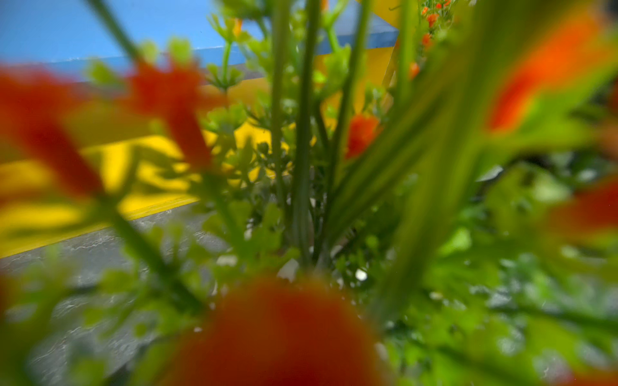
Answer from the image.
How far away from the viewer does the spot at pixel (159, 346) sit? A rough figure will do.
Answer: I'd say 7 centimeters.
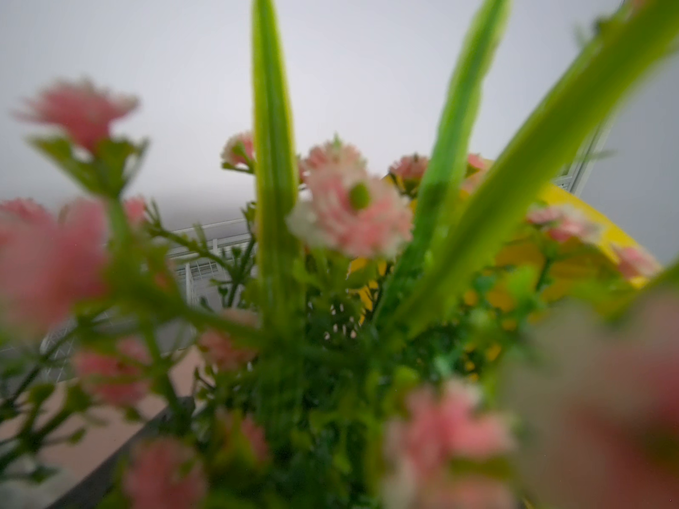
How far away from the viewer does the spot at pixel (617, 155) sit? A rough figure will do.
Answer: I'd say 49 centimeters.
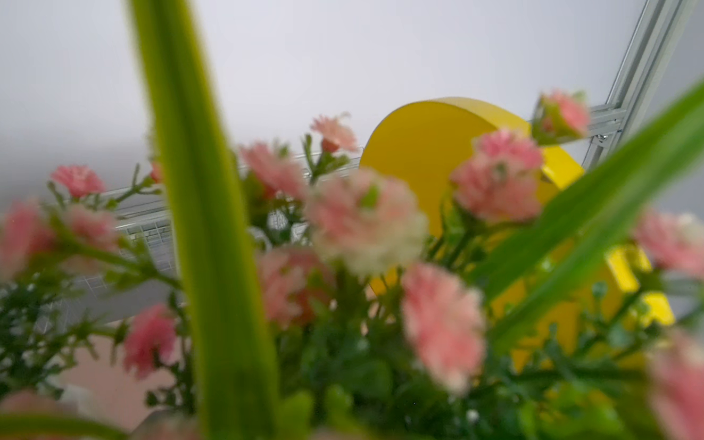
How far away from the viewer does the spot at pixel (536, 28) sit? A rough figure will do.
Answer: I'd say 47 centimeters.
